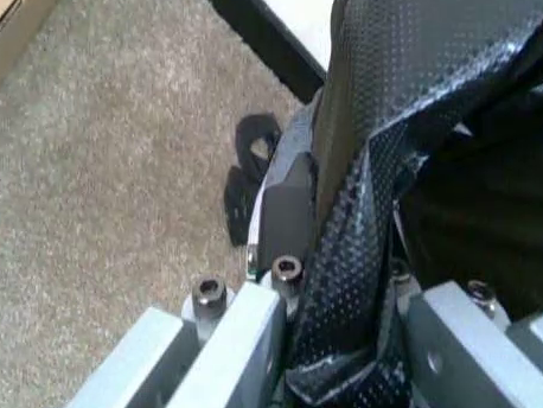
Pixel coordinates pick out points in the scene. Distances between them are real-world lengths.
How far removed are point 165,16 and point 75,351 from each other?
0.802ft

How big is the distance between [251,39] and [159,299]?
23.2 centimetres

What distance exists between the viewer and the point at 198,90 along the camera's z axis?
0.39m

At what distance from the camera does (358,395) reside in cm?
8.7

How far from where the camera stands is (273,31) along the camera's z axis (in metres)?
0.41

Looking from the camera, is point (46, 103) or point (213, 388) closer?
point (213, 388)

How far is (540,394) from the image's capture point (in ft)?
0.20

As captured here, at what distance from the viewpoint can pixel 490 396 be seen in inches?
2.59

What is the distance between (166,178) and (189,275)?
2.79 inches

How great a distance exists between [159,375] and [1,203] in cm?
27.5

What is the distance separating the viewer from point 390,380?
8.8 cm

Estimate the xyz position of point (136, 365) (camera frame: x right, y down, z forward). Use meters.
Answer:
(-0.025, 0.023, 0.074)

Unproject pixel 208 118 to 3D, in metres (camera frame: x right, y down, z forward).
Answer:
(-0.065, -0.067, 0.393)

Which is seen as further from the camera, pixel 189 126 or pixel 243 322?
pixel 189 126

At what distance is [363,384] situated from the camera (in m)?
0.09

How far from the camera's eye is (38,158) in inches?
11.90

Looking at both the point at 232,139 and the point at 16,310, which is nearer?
the point at 16,310
